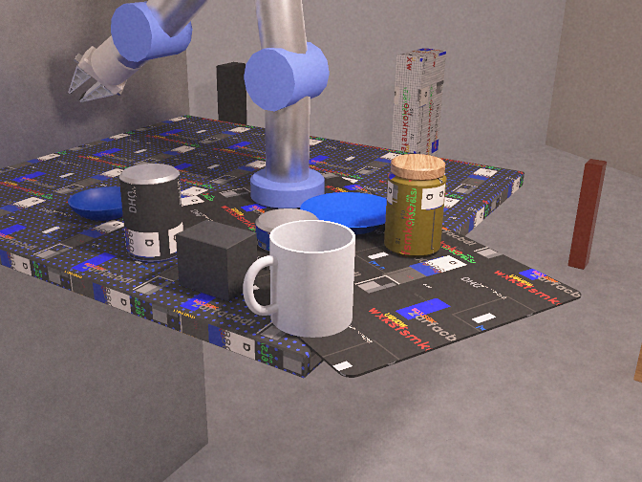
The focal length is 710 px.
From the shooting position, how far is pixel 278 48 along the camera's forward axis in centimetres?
99.4

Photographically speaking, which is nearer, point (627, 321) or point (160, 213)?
point (160, 213)

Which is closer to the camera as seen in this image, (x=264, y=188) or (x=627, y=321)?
(x=264, y=188)

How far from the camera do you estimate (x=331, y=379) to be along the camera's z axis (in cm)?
231.5

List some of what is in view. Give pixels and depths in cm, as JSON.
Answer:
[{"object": "bowl", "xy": [97, 203], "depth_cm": 106.3}, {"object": "box", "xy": [215, 258], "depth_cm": 78.1}, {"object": "mug", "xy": [308, 278], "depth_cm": 70.1}, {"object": "can", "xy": [151, 211], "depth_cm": 86.0}]

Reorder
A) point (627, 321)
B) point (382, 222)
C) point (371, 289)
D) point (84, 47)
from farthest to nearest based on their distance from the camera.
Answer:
point (627, 321) → point (84, 47) → point (382, 222) → point (371, 289)

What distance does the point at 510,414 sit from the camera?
216.8 centimetres

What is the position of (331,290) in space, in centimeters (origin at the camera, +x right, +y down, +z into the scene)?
(1.1, 4.9, 71.1)

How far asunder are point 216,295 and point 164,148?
644 mm

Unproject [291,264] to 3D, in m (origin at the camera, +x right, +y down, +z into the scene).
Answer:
(-0.029, 0.023, 0.699)

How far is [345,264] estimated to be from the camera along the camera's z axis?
2.333 ft

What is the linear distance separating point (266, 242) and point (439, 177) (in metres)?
0.232

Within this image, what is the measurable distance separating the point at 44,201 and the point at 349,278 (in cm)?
59.4

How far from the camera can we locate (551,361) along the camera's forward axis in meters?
2.446

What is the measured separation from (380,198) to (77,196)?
0.449 metres

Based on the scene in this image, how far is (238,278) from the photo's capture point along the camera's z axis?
79.8 centimetres

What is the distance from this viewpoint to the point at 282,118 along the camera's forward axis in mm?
1030

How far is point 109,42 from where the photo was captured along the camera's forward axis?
1145 mm
